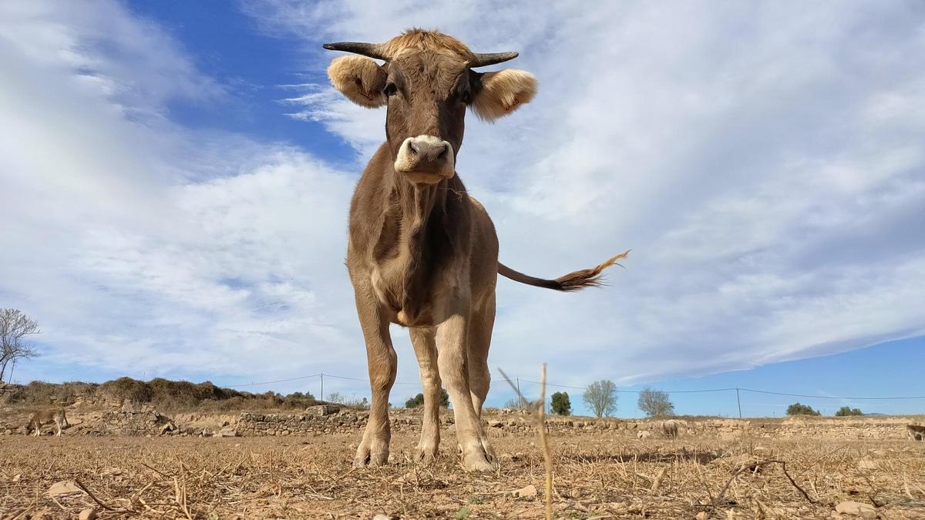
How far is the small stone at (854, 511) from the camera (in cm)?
235.5
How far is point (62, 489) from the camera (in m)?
3.45
